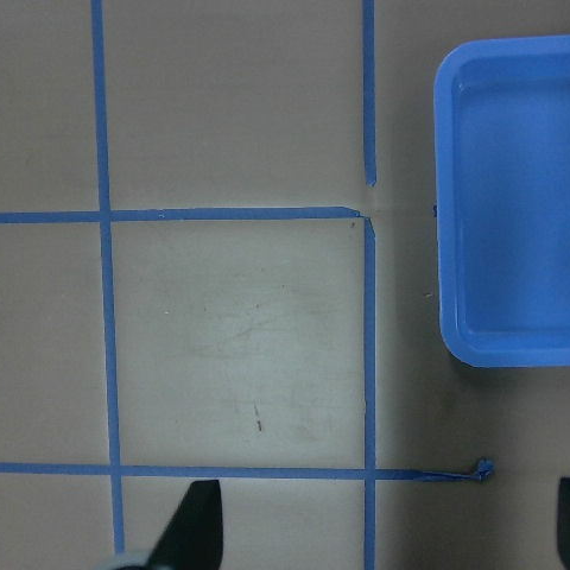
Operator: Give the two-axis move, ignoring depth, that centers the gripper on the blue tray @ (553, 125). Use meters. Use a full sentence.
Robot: In the wrist camera view, aligning the jaws with the blue tray takes a move of 0.158 metres to the right and 0.159 metres up.
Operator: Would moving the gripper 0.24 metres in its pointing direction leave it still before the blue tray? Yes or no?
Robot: yes
